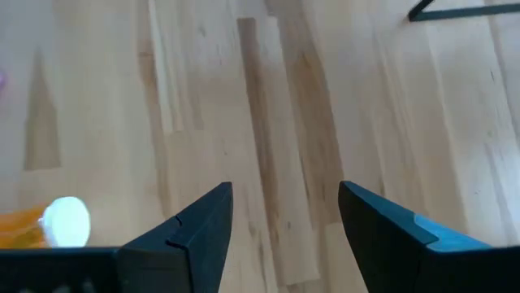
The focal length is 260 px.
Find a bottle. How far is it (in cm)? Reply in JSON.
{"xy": [51, 226], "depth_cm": 19.5}
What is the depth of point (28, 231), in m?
0.210
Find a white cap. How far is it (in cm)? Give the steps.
Position in the image: (66, 220)
Edges: (41, 222), (89, 222)
Span in pixels = 89 - 41 = 48 px
True span: about 4.1 cm
Depth = focal length * true span / span in pixels = 260 * 4.1 / 48 = 22.2 cm
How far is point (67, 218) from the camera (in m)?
0.210
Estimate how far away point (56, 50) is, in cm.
25.2
